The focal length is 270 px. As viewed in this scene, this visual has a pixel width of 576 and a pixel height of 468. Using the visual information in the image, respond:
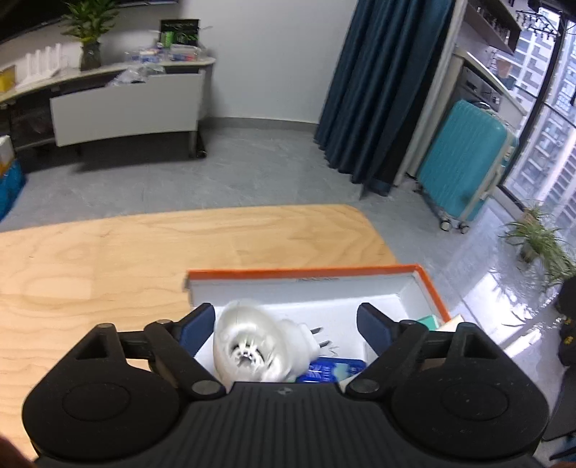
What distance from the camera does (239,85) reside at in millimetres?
1199

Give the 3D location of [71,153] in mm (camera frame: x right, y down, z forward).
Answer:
(-1031, -445, 915)

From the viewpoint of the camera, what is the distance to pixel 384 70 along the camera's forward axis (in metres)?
0.89

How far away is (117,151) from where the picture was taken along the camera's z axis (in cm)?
99.0

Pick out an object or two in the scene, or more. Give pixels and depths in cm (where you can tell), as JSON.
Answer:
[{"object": "orange-rimmed white box", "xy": [430, 288]}, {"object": "blue packet", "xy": [334, 371]}, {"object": "wooden table", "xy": [108, 259], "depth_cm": 21.6}]

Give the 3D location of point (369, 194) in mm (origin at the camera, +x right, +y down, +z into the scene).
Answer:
(380, -238, 1173)

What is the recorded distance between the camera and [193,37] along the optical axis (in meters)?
0.85

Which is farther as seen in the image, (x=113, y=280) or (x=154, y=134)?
(x=154, y=134)

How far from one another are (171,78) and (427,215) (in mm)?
1239

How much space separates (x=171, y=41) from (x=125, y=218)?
1083mm

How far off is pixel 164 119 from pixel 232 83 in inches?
22.13

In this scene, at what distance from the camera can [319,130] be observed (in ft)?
4.48

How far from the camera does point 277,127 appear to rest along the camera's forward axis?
1455 millimetres

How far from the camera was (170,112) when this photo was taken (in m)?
0.79

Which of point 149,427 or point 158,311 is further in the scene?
point 158,311

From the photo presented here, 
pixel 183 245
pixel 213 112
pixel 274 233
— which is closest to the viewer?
pixel 183 245

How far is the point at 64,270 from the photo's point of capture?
0.19m

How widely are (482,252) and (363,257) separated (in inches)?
47.70
